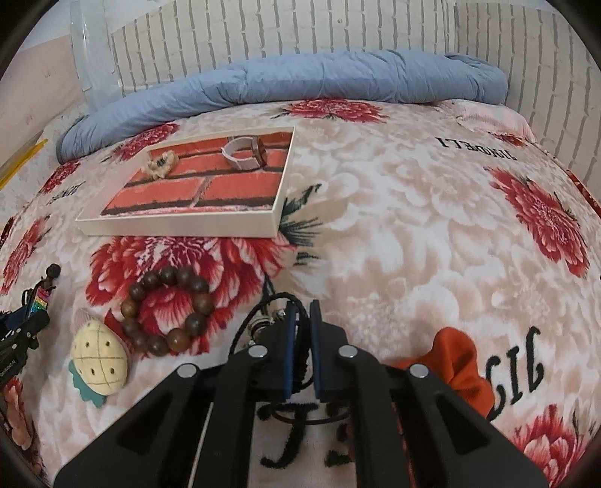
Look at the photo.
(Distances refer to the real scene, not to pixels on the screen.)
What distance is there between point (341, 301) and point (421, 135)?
Approximately 429 millimetres.
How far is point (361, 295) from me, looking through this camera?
Approximately 181 millimetres.
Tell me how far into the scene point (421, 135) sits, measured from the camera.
Approximately 408 millimetres.
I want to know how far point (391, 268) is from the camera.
Approximately 193 millimetres.
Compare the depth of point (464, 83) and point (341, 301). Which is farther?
Point (464, 83).
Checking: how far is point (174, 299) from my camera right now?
Approximately 188 millimetres.
